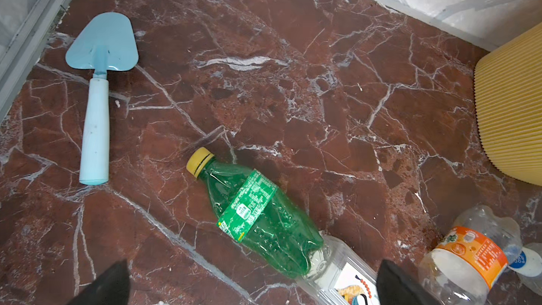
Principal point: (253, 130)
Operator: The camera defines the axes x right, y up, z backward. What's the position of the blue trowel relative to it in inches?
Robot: -6.5, 3.3, -10.9
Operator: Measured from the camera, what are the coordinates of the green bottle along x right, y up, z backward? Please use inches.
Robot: 0.5, -3.4, -10.2
